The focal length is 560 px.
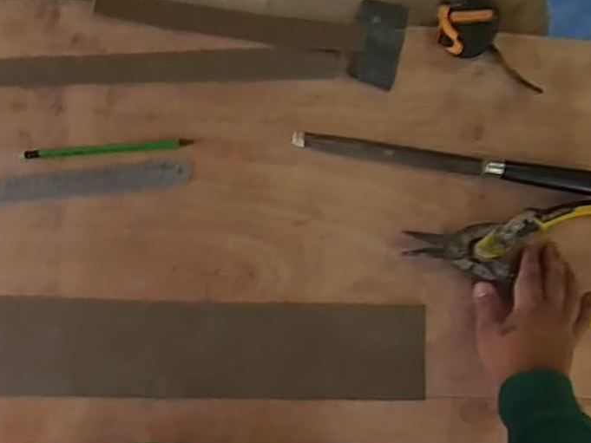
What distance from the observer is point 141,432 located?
0.534 m

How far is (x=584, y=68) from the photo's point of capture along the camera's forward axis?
67.0 cm

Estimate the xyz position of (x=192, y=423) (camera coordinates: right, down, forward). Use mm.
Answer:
(-103, 202, 537)

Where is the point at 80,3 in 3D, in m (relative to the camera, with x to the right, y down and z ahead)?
(-0.225, -0.225, 0.596)

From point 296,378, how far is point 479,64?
397 mm

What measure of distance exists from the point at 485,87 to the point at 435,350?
0.295 meters

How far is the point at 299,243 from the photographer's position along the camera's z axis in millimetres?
590

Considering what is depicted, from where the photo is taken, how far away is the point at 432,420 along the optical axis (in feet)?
1.882

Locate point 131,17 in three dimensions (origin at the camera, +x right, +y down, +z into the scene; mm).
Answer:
(-171, -209, 595)

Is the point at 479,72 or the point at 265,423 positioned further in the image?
the point at 479,72

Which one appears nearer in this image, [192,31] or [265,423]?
[265,423]

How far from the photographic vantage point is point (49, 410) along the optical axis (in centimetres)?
52.9

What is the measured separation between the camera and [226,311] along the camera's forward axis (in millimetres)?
569

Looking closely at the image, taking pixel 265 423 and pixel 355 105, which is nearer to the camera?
pixel 265 423

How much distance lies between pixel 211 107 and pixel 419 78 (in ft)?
0.742

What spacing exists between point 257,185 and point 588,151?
0.370m

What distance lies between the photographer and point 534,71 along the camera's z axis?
0.662 m

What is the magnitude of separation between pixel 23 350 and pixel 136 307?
0.118m

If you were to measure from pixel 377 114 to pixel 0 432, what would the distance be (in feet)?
1.653

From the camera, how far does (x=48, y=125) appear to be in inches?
22.59

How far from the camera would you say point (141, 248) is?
0.561m
